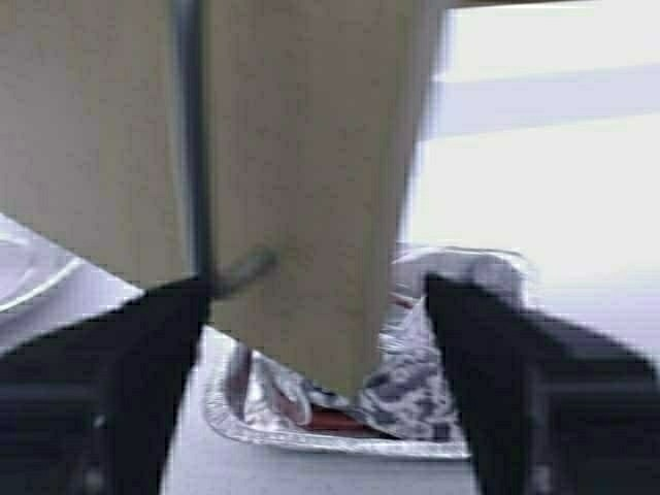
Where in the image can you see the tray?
[413, 396]

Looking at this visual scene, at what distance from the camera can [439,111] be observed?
91.2 centimetres

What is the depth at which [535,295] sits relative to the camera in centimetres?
67.2

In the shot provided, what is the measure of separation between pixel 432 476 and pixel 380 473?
0.040 metres

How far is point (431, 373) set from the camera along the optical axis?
0.555 meters

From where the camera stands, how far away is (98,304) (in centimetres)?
65.2

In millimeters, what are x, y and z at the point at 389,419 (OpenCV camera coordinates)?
(41, 114, 528)

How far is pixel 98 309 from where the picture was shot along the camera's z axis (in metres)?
0.648

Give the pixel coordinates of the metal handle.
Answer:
[191, 135]

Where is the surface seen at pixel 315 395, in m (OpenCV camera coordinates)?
(-0.016, 0.098, 0.539)

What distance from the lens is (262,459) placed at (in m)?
0.536

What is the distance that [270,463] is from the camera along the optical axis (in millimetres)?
534

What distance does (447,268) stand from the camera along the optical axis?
653mm
